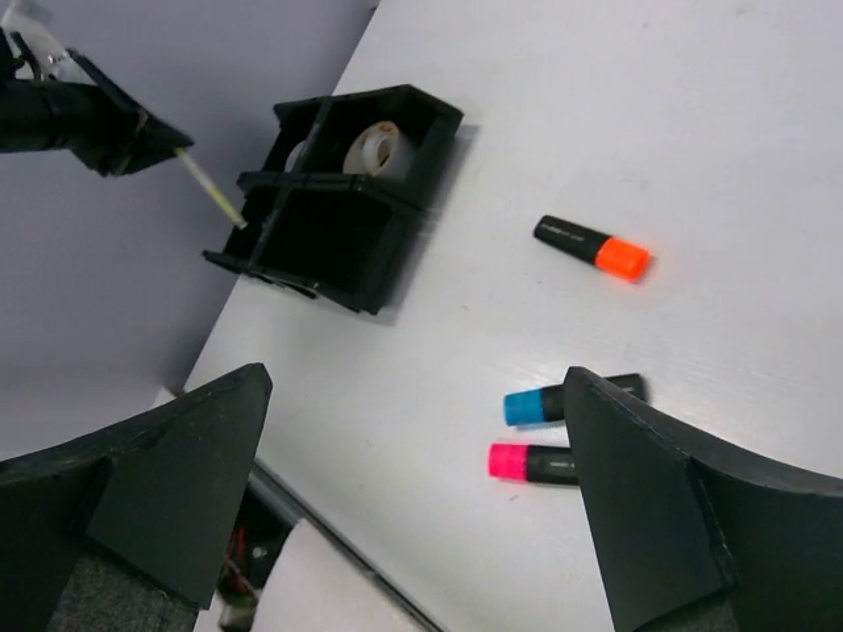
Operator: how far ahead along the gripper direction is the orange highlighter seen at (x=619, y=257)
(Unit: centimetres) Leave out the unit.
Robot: 20.4
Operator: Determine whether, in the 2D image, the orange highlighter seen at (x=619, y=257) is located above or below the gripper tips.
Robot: above
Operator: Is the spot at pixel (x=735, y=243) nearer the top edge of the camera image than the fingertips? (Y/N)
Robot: Y
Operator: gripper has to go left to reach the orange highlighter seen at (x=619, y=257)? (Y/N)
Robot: N
